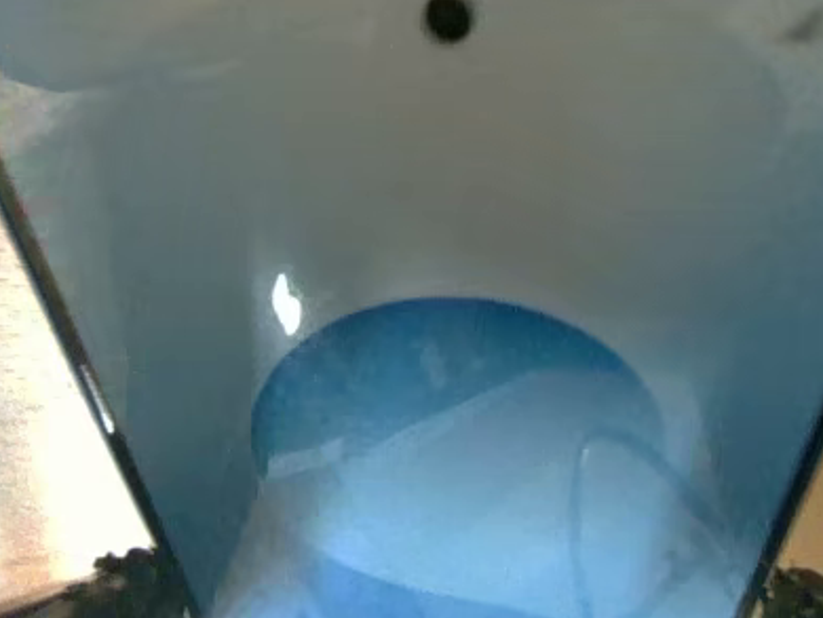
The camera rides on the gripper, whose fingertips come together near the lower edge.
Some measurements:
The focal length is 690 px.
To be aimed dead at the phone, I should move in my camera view up.
